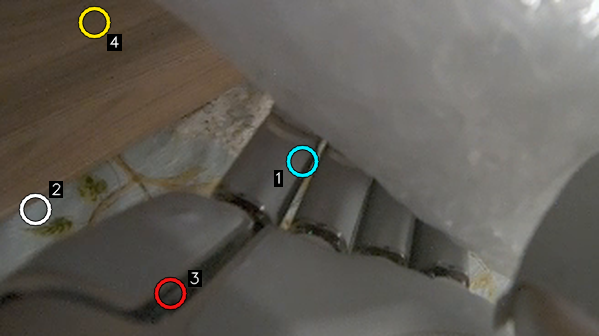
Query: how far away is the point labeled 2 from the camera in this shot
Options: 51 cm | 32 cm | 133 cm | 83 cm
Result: 51 cm
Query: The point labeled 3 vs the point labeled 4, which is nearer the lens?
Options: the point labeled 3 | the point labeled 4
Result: the point labeled 3
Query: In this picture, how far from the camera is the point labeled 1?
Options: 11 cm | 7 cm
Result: 11 cm
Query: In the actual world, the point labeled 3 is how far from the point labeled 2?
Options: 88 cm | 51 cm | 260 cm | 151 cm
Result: 51 cm
